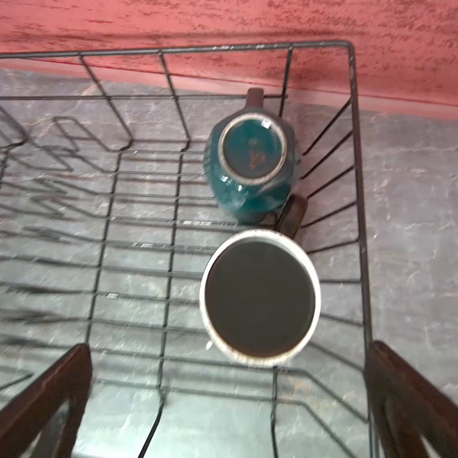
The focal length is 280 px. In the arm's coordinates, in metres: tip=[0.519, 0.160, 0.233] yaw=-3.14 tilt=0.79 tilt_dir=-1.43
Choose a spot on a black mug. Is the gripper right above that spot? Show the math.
Black mug: pixel (259, 298)
Going straight down, the gripper lands at: (240, 330)
Offset right in the picture ≈ 0.013 m
Offset up in the picture ≈ 0.018 m
Picture right, in the arm's axes = (cos(yaw), sin(yaw)) = (cos(-3.14), sin(-3.14)) = (-1.000, -0.002)
Picture up, in the arm's axes = (-sin(yaw), cos(yaw)) = (0.002, -1.000)
Move = offset right × picture right + offset up × picture up = 0.013 × (-1.000, -0.002) + 0.018 × (0.002, -1.000) = (-0.013, -0.018) m
Target = tip + move = (0.519, 0.160) + (-0.013, -0.018) = (0.506, 0.142) m
Distance to move = √((-0.013)² + (-0.018)²) = 0.022 m
Lined up (within 0.02 m)? 0.022 ≥ 0.02, so no
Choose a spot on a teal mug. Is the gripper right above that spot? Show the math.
Teal mug: pixel (250, 159)
Going straight down, the gripper lands at: (240, 330)
Offset right in the picture ≈ 0.010 m
Offset up in the picture ≈ 0.103 m
Picture right, in the arm's axes = (cos(yaw), sin(yaw)) = (cos(-3.14), sin(-3.14)) = (-1.000, -0.002)
Picture up, in the arm's axes = (-sin(yaw), cos(yaw)) = (0.002, -1.000)
Move = offset right × picture right + offset up × picture up = 0.010 × (-1.000, -0.002) + 0.103 × (0.002, -1.000) = (-0.010, -0.103) m
Target = tip + move = (0.519, 0.160) + (-0.010, -0.103) = (0.509, 0.057) m
Distance to move = √((-0.010)² + (-0.103)²) = 0.103 m
Lined up (within 0.02 m)? 0.103 ≥ 0.02, so no
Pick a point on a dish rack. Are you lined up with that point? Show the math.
Dish rack: pixel (358, 173)
Going straight down, the gripper lands at: (240, 330)
Offset right in the picture ≈ 0.087 m
Offset up in the picture ≈ 0.098 m
Picture right, in the arm's axes = (cos(yaw), sin(yaw)) = (cos(-3.14), sin(-3.14)) = (-1.000, -0.002)
Picture up, in the arm's axes = (-sin(yaw), cos(yaw)) = (0.002, -1.000)
Move = offset right × picture right + offset up × picture up = 0.087 × (-1.000, -0.002) + 0.098 × (0.002, -1.000) = (-0.087, -0.098) m
Target = tip + move = (0.519, 0.160) + (-0.087, -0.098) = (0.432, 0.062) m
Distance to move = √((-0.087)² + (-0.098)²) = 0.131 m
Lined up (within 0.02 m)? 0.131 ≥ 0.02, so no
